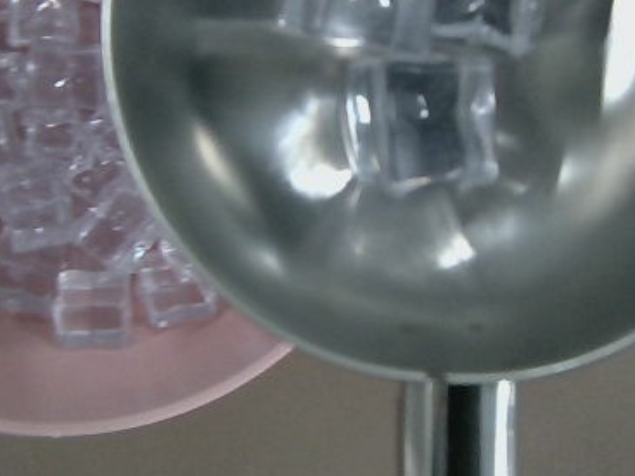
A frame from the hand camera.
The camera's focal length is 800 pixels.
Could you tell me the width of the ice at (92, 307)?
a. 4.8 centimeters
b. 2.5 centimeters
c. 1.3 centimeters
b. 2.5 centimeters
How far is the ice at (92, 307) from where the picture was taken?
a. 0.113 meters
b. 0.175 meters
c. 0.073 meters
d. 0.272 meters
d. 0.272 meters
